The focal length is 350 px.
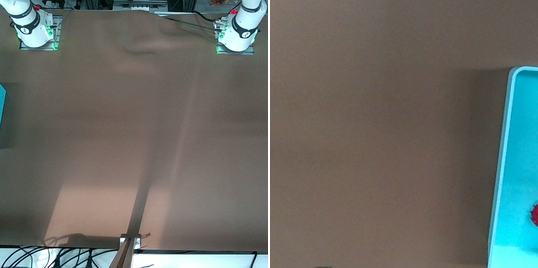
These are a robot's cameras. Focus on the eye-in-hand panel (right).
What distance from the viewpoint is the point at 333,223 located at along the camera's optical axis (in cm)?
59.3

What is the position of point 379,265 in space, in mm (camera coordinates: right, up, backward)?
(-41, -224, -601)

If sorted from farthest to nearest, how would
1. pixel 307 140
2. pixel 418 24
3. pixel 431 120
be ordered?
pixel 307 140 > pixel 431 120 > pixel 418 24

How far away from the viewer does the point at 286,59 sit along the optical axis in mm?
530

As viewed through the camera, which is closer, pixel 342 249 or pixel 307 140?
pixel 307 140

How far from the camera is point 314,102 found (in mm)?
542

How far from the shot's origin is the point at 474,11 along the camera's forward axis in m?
0.467

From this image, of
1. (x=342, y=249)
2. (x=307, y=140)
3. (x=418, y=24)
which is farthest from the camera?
(x=342, y=249)

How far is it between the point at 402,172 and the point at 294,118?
17.8 centimetres

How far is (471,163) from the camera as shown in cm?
52.7

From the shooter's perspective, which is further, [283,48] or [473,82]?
[283,48]

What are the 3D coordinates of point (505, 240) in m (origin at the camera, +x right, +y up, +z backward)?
(0.167, -0.175, -0.553)

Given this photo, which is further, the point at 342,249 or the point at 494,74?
the point at 342,249

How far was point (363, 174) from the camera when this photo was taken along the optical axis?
0.561 m

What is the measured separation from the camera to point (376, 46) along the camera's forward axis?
503mm

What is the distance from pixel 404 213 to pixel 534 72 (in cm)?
29.4

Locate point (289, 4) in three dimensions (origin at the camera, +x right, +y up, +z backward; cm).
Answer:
(-15.0, 17.2, -50.8)

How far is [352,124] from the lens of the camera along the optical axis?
541 mm

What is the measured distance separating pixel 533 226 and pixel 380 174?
0.849ft

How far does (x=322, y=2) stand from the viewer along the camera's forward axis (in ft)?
1.640

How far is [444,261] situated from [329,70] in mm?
354

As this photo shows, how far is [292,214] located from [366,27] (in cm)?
32.1

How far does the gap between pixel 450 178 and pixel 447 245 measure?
0.397 feet
